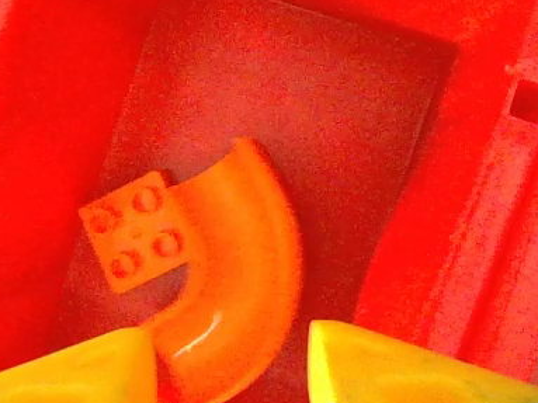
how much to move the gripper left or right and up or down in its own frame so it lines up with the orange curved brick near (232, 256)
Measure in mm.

It's 1 millimeter to the right and 29 millimeters down in the gripper's frame.

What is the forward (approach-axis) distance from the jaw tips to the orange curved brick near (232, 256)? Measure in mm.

About 65 millimeters along the axis.

